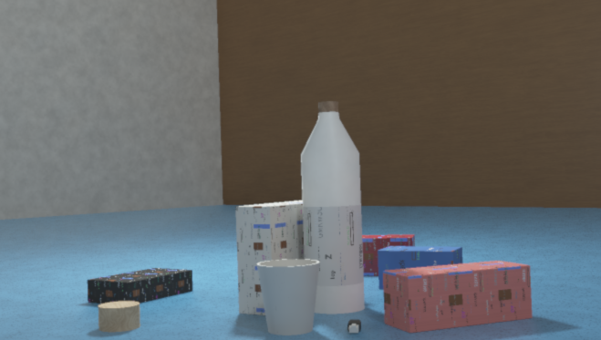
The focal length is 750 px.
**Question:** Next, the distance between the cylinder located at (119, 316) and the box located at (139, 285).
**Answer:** The vector from the cylinder located at (119, 316) to the box located at (139, 285) has a length of 8.9 inches.

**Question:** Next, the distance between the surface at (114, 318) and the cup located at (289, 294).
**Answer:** The vector from the surface at (114, 318) to the cup located at (289, 294) has a length of 9.8 inches.

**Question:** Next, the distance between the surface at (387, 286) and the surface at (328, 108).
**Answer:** The vector from the surface at (387, 286) to the surface at (328, 108) has a length of 11.2 inches.

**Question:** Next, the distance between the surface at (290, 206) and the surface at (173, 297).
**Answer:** The vector from the surface at (290, 206) to the surface at (173, 297) has a length of 11.9 inches.

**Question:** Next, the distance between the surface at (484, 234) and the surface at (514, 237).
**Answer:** The vector from the surface at (484, 234) to the surface at (514, 237) has a length of 5.3 inches.

